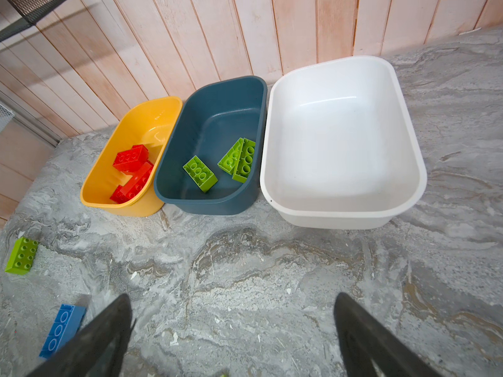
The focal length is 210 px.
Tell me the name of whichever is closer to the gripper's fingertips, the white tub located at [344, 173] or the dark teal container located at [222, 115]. the white tub
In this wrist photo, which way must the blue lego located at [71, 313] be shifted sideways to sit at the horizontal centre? right
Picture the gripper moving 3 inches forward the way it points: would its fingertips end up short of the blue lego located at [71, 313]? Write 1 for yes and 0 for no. 1
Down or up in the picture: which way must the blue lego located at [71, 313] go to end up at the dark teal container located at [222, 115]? up
